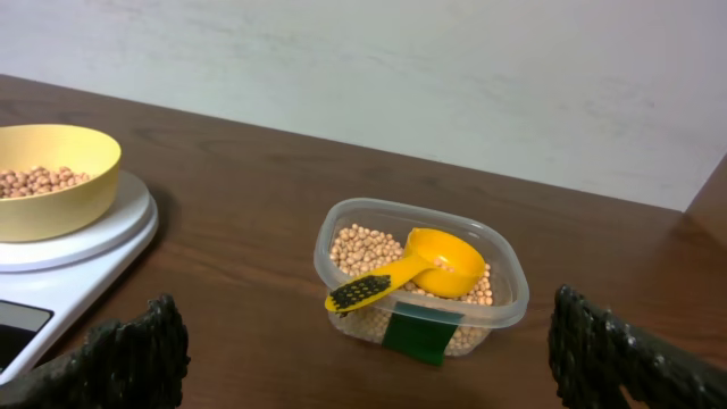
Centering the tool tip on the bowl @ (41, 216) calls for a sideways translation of 21.6 centimeters left.
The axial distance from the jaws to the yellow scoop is 19.1 centimeters.
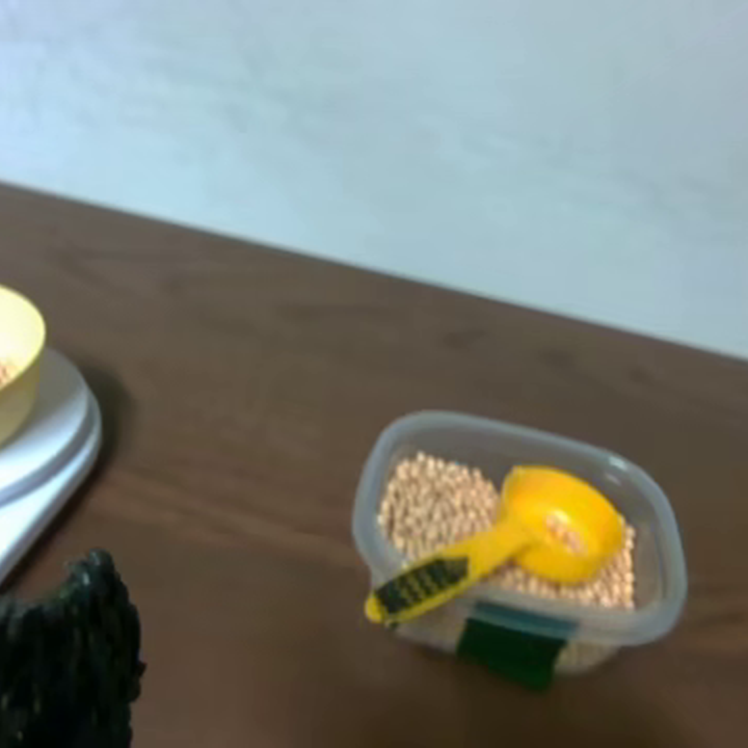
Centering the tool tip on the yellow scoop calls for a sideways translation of 5.5 centimeters right.
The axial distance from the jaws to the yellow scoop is 20.6 centimeters.
